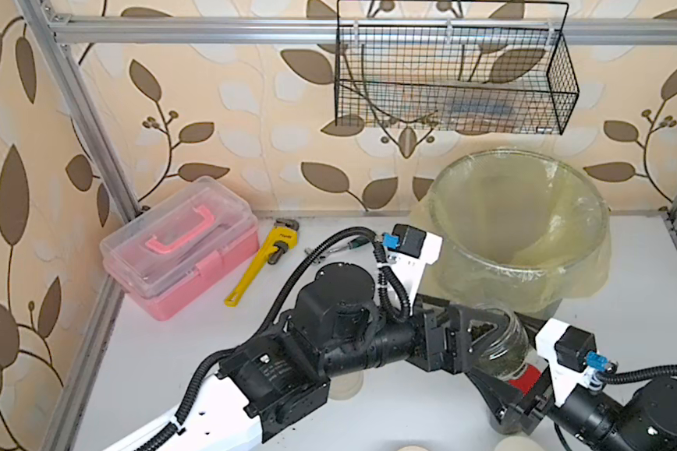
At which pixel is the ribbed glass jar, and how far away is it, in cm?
(499, 354), 61.2 cm
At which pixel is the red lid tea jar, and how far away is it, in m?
(526, 395), 0.586 m
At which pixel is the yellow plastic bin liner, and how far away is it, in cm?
(530, 232), 95.0 cm
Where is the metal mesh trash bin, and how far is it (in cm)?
(530, 232), 95.0 cm
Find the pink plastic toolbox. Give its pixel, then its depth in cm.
(168, 257), 101.4 cm
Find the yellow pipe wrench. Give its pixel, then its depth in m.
(285, 233), 1.175 m
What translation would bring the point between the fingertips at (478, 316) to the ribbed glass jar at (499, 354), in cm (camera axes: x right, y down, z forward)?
1.4, 3.7, -4.4
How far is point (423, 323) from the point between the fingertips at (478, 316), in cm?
11.1
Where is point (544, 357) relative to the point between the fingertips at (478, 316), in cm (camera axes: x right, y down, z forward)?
4.4, 3.1, -10.2
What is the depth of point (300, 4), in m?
0.914
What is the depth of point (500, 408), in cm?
62.4
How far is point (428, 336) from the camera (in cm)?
57.0
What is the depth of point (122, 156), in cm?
116.2
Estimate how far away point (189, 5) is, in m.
0.919
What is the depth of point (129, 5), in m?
0.929
